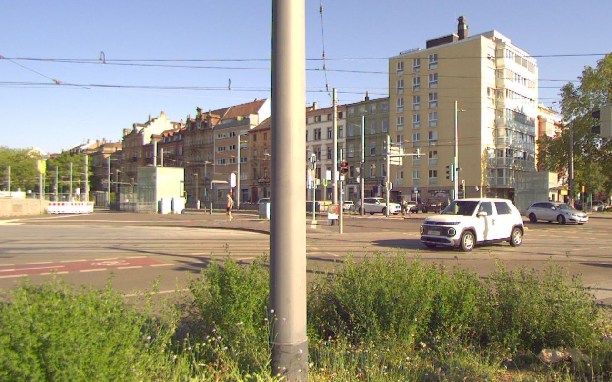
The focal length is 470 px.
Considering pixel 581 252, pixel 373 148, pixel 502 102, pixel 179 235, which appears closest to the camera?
pixel 581 252

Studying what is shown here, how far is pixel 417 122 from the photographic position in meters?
68.0

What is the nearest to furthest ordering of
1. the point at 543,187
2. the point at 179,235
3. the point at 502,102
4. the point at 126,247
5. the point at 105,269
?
the point at 105,269
the point at 126,247
the point at 179,235
the point at 543,187
the point at 502,102

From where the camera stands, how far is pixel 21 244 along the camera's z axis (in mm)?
15527

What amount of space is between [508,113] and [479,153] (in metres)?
9.21

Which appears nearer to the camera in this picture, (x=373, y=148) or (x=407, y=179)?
(x=407, y=179)

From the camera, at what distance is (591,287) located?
7.51m

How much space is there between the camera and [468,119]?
61817mm

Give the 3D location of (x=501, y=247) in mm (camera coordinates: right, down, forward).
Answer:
(5885, 1633, 13532)

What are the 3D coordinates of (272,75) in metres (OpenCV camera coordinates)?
(-0.24, -0.84, 3.59)

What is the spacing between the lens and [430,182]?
66.2m

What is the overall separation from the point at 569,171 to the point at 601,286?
2122 inches

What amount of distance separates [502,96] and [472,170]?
11344 millimetres

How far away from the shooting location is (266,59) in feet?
12.0

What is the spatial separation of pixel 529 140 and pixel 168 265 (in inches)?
2783

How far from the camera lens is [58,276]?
9409 millimetres

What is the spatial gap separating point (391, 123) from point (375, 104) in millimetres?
4664

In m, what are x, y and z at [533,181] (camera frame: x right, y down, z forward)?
(22.66, -0.87, 44.47)

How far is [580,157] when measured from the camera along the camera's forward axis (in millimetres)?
55761

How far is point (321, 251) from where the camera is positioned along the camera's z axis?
12869mm

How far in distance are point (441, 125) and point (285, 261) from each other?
58.4 meters

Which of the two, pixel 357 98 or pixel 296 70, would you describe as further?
pixel 357 98
